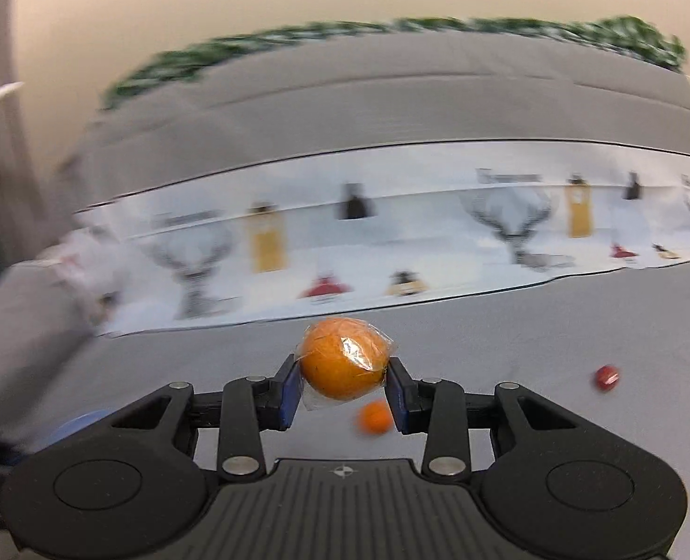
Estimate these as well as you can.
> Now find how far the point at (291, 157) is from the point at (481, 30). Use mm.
480 mm
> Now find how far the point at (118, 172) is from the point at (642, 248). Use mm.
1137 mm
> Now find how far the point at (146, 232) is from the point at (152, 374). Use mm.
311 mm
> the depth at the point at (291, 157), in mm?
588 mm
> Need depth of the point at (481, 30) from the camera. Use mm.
546 mm
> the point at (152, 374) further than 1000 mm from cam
nope
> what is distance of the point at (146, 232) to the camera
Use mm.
624 mm
